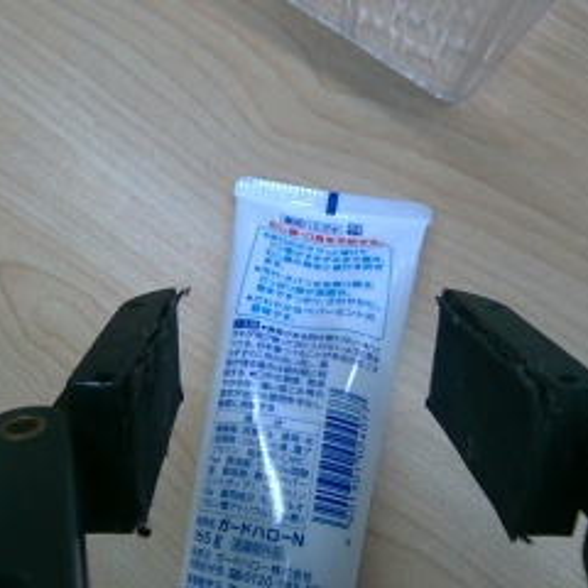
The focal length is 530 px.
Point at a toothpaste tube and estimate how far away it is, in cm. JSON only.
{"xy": [324, 243], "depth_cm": 16.1}
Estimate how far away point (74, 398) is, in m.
0.069
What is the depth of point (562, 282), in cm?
16.5
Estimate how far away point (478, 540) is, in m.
0.147
